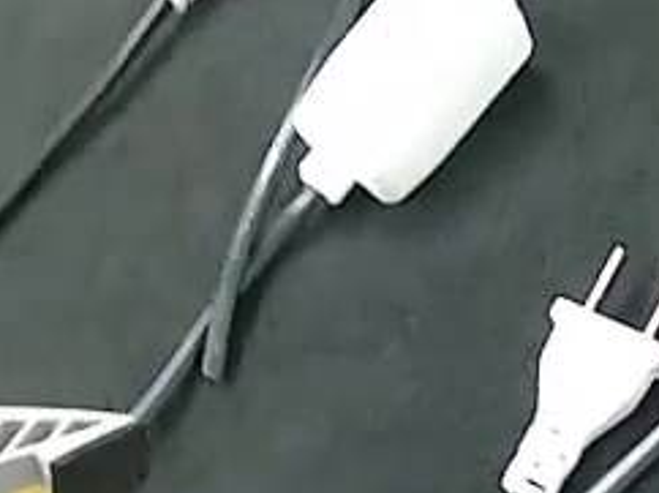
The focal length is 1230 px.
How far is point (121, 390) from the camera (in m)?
0.261
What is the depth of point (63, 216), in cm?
28.1
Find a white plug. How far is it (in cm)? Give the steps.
Pixel: (603, 360)
Opposite edges: (540, 367), (642, 397)
Span in pixels = √((642 − 540)² + (397 − 367)²) = 106 px
True span ≈ 1.8 cm
Distance from the camera = focal length × true span ÷ span in pixels = 1230 × 1.8 ÷ 106 = 20.9 cm
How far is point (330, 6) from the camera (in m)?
0.276
